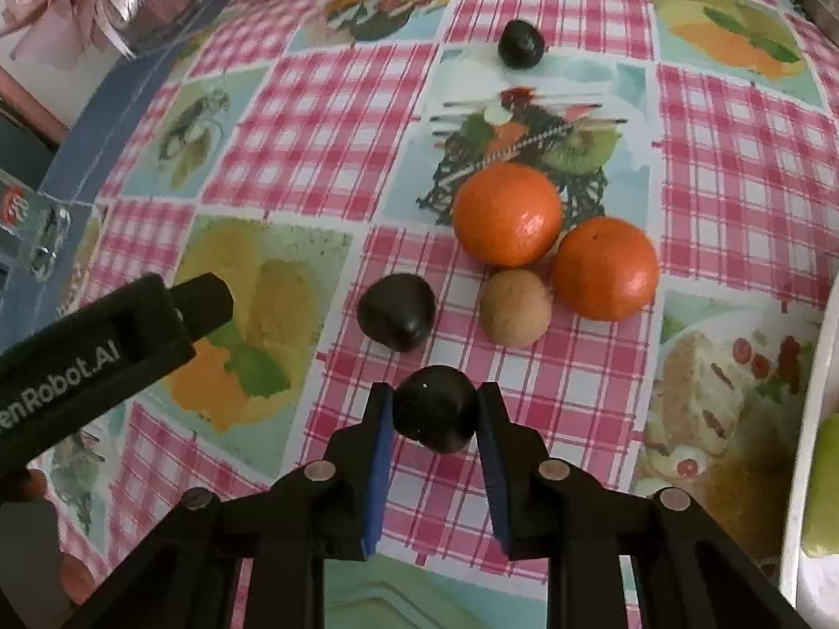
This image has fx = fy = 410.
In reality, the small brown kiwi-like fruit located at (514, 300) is 2.4 cm wide.
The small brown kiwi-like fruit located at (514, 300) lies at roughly 12.9 cm from the camera.
